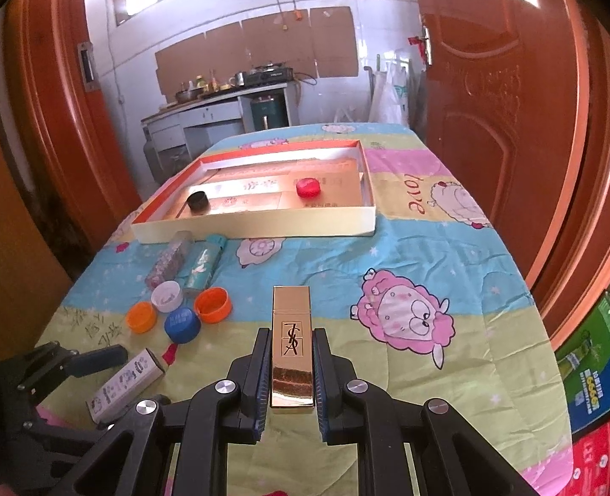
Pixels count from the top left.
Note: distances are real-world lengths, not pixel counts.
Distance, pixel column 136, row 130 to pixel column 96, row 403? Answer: ~116.1 inches
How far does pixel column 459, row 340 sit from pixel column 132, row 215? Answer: ~18.5 inches
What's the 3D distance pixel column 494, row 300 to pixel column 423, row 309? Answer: ~2.8 inches
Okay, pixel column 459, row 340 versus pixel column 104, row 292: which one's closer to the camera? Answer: pixel column 459, row 340
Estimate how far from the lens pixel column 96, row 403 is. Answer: ~4.9 inches
